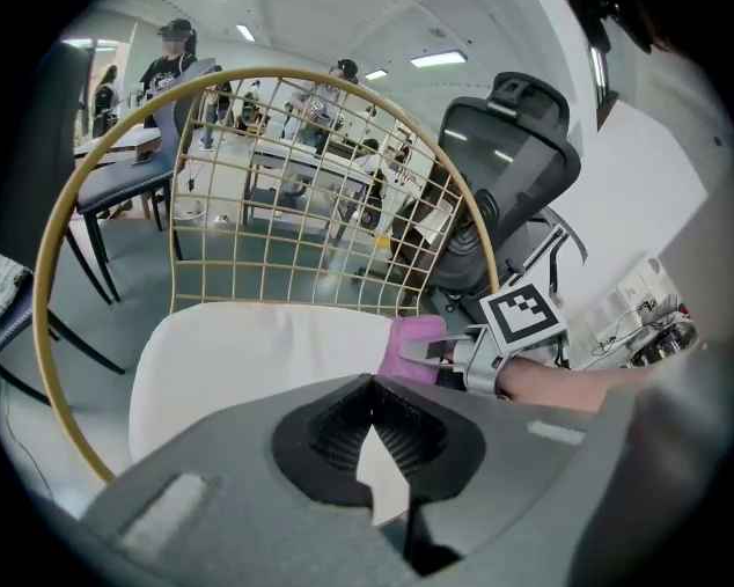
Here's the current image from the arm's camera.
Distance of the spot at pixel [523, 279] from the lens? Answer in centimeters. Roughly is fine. 100cm
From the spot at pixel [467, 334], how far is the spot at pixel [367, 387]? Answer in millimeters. 127mm
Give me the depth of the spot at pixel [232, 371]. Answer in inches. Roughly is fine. 6in
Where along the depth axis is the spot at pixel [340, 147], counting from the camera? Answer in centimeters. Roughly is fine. 215cm
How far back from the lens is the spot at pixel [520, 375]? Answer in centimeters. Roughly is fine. 11cm
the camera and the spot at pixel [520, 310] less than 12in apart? yep
